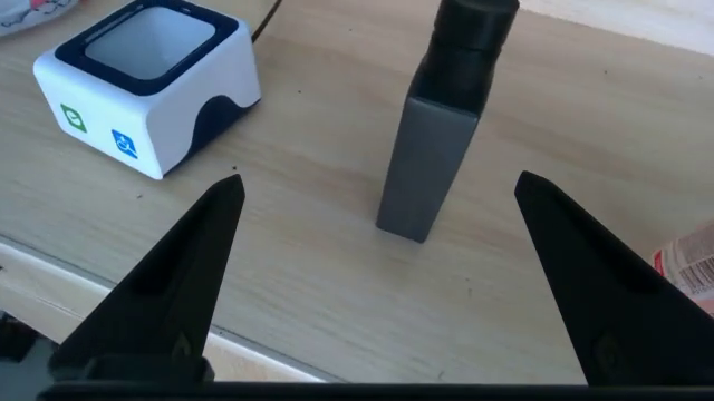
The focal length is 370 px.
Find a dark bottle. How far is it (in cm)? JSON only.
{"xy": [430, 167], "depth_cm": 16.9}
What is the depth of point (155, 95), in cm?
20.4
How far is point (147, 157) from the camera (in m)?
0.217
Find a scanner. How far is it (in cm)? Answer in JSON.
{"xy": [145, 88], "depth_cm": 20.5}
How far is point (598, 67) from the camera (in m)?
0.393
